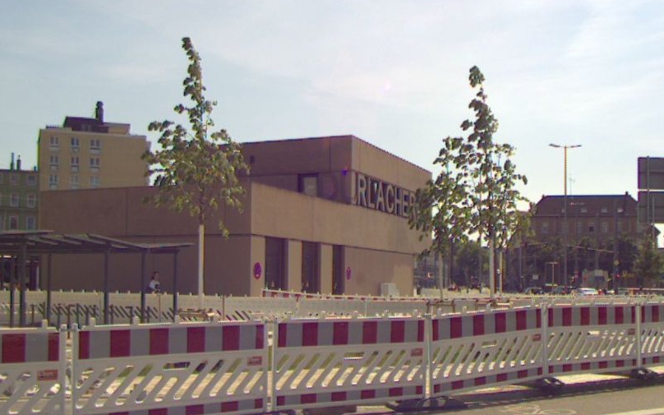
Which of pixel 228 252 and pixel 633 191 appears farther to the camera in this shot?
pixel 633 191

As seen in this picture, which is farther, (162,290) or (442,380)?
(162,290)

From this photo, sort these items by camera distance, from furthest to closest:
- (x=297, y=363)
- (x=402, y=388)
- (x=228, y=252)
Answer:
(x=228, y=252)
(x=297, y=363)
(x=402, y=388)

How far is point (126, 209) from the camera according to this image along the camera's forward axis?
28.5 metres

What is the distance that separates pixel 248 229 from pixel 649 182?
15.1 metres

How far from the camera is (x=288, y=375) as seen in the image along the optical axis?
1155cm

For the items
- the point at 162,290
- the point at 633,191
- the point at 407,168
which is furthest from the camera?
the point at 407,168

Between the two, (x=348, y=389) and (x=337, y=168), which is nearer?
(x=348, y=389)

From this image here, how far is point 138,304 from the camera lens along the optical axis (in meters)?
28.0

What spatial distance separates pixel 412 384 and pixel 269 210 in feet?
62.4

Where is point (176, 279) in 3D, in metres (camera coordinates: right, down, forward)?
(-5.38, 2.38, 27.51)

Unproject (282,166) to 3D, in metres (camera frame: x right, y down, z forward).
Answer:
(-2.29, -1.77, 36.51)

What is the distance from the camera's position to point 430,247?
23278 millimetres

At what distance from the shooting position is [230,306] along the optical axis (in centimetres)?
2672

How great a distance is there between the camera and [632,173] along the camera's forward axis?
3059 cm

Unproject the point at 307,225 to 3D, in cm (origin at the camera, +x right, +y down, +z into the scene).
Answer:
(-97, 67, 3118)

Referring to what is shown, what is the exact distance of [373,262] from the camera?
38.3m

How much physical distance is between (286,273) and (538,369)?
19005 mm

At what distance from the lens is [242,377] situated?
11.1m

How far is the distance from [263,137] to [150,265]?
10765mm

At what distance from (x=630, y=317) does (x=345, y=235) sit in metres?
23.1

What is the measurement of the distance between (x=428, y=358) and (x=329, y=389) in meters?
5.52

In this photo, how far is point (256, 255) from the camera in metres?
27.3
